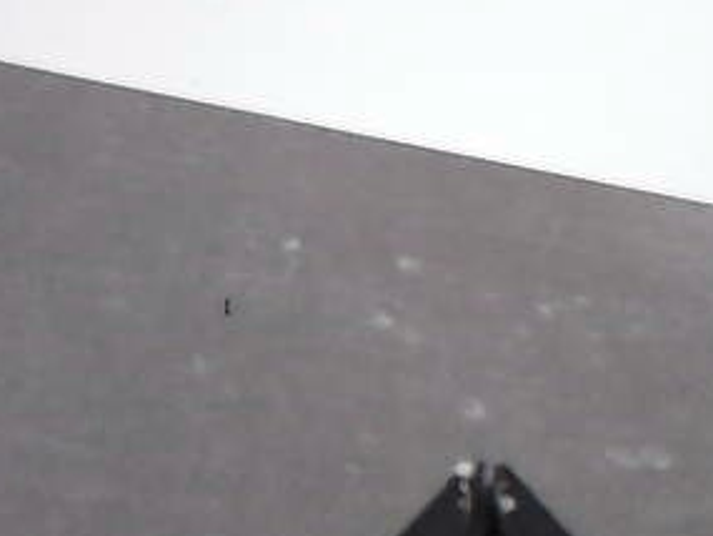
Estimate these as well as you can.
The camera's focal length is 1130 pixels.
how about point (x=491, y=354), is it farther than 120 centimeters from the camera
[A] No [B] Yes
[A] No
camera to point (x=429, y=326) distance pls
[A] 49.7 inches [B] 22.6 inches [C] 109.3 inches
[B] 22.6 inches
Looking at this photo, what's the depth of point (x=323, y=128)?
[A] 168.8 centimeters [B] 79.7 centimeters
[B] 79.7 centimeters
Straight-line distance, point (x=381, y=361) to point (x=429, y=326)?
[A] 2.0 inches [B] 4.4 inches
[A] 2.0 inches
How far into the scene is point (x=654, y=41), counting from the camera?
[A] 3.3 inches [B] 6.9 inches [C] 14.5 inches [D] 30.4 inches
[D] 30.4 inches
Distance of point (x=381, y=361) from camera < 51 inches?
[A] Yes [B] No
[A] Yes
